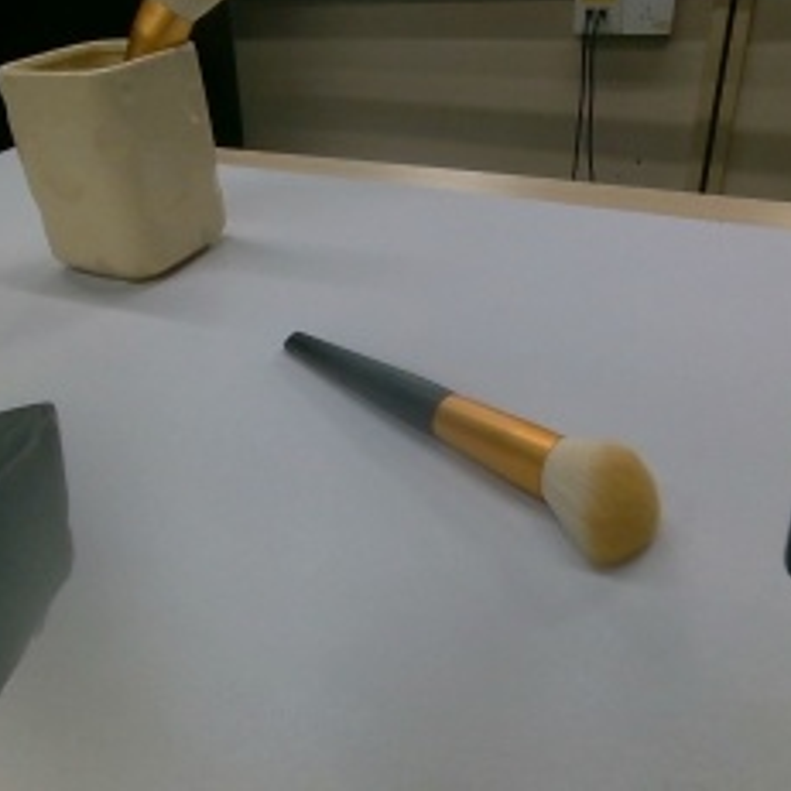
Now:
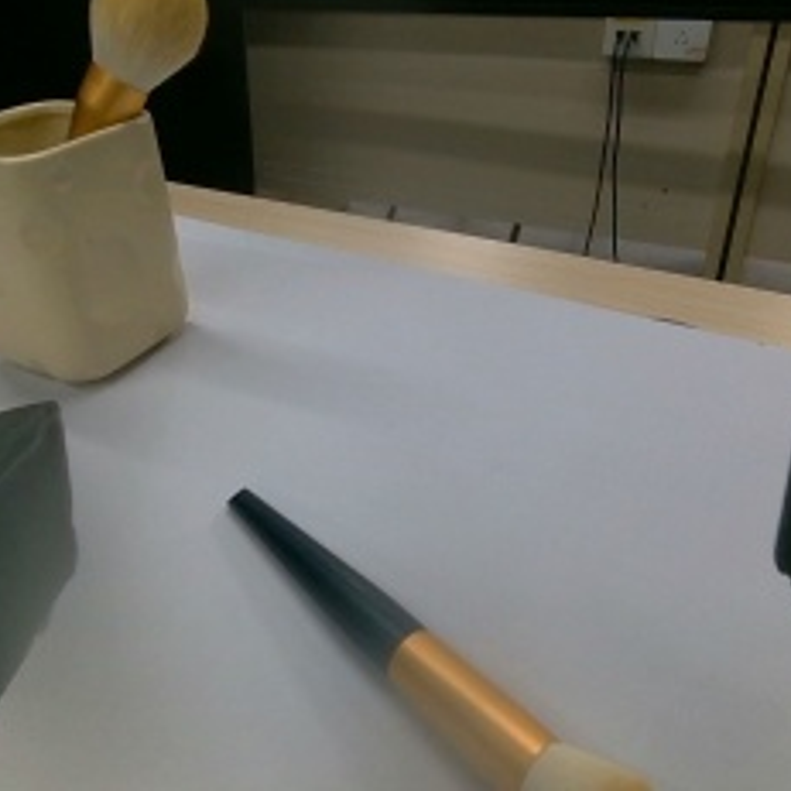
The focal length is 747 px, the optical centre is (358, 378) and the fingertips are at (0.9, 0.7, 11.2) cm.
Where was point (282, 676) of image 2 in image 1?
[345, 445]
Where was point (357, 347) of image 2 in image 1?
[379, 242]
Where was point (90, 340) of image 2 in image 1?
[150, 237]
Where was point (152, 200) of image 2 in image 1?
[198, 118]
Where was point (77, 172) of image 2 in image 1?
[139, 86]
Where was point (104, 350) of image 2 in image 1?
[162, 248]
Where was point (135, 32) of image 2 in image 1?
out of view
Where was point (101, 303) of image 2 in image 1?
[159, 204]
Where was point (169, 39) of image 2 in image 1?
out of view
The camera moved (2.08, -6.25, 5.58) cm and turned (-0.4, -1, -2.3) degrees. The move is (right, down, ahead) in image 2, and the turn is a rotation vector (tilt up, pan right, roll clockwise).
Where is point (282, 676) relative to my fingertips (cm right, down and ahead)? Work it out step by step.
Match in image 1: (345, 445)
Lens distortion: small
Corrected for the turn = (345, 445) rotated by (0.4, 1, 2.3) degrees = (355, 439)
Disparity in y = 439 - 676 = -237 px
Pixels from centre = 439 - 378 = 61 px
Depth = (focal length * move down - pixels from centre * move ahead) / disparity = (747 * (-6.25) - 61 * 5.58) / (-237) = (-4668.75 - 340.38) / (-237) = -5009.13 / (-237) = 21.1 cm
Right of the camera = (x - centre x) * depth / focal length = (282 - 358) * 21.1 / 747 = -2.1 cm
Down from the camera = (y - centre y) * depth / focal length = (676 - 378) * 21.1 / 747 = 8.4 cm
From the fingertips = (right, down, depth) - fingertips = (-2.1, 8.4, 21.1) - (0.9, 0.7, 11.2) = (-3.0, 7.7, 9.9) cm
Between the fingers? no
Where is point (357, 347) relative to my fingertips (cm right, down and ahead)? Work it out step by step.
Match in image 1: (379, 242)
Lens distortion: small
Corrected for the turn = (379, 242) rotated by (0.4, 1, 2.3) degrees = (398, 238)
Disparity in y = 238 - 347 = -109 px
Pixels from centre = 238 - 378 = -140 px
Depth = (focal length * move down - pixels from centre * move ahead) / disparity = (747 * (-6.25) - (-140) * 5.58) / (-109) = (-4668.75 - (-781.2)) / (-109) = -3887.55 / (-109) = 35.7 cm
Right of the camera = (x - centre x) * depth / focal length = (357 - 358) * 35.7 / 747 = 0.0 cm
Down from the camera = (y - centre y) * depth / focal length = (347 - 378) * 35.7 / 747 = -1.5 cm
From the fingertips = (right, down, depth) - fingertips = (0.0, -1.5, 35.7) - (0.9, 0.7, 11.2) = (-0.9, -2.2, 24.5) cm
Between the fingers? no
